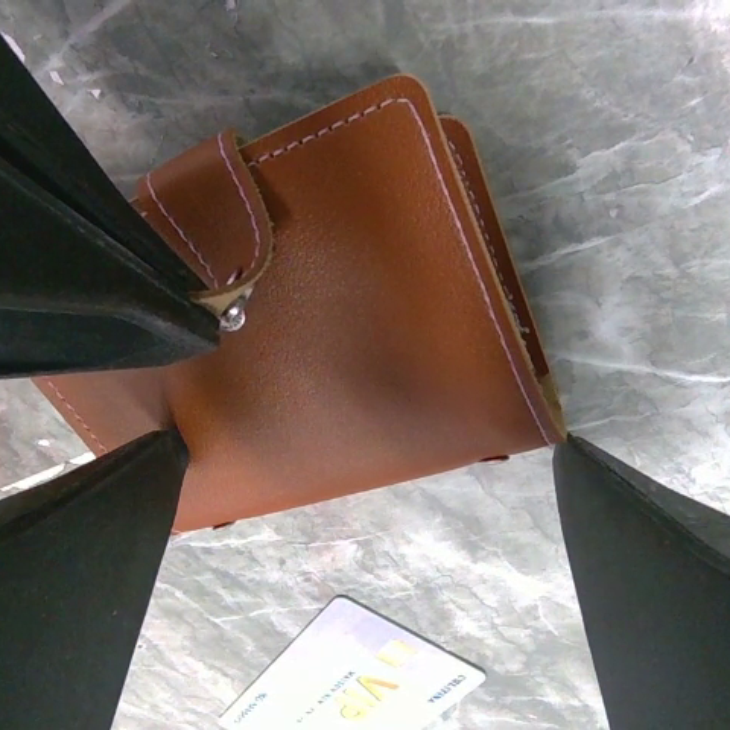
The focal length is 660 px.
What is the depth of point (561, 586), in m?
0.177
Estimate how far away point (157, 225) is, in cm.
12.1
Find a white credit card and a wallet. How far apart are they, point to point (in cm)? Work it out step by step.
White credit card: at (359, 676), depth ≈ 20.6 cm
Wallet: at (368, 384), depth ≈ 13.3 cm
Gap in the image plane ≈ 9.4 cm
Depth gap = 20.6 − 13.3 = 7.3 cm
Total distance = √(gap in the image plane² + depth gap²) = √(9.4² + 7.3²) = 11.9 cm
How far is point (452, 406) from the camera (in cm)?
13.2
